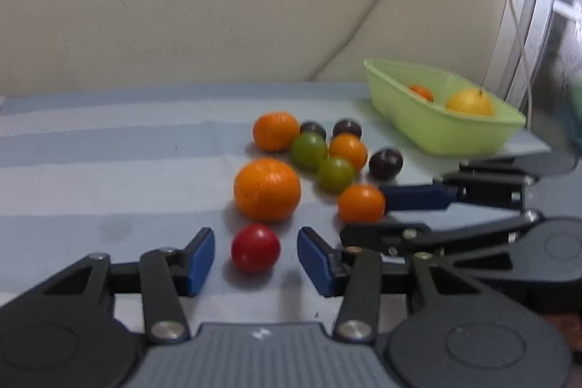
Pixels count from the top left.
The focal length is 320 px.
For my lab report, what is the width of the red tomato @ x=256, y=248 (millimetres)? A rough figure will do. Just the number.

24

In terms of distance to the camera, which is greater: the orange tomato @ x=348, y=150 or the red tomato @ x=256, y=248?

orange tomato

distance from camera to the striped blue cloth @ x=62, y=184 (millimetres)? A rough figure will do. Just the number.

200

